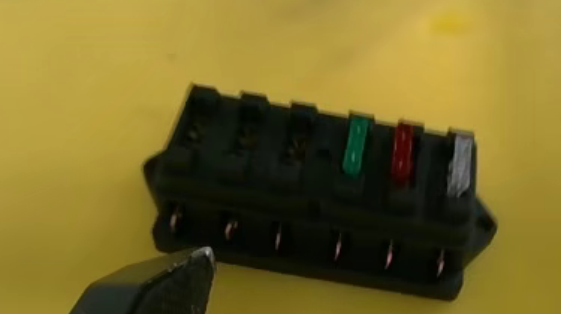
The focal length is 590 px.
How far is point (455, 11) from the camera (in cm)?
24.2
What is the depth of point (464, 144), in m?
0.16
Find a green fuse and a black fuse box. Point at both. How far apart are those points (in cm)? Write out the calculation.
Green fuse: pixel (358, 123), depth ≈ 15.9 cm
Black fuse box: pixel (298, 190), depth ≈ 15.4 cm
Gap in the image plane ≈ 2.4 cm
Depth gap = 15.9 - 15.4 = 0.5 cm
Distance = √(gap in the image plane² + depth gap²) = √(2.4² + 0.5²) = 2.5 cm
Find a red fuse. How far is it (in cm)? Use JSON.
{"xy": [401, 169], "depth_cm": 15.3}
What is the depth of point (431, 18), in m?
0.24
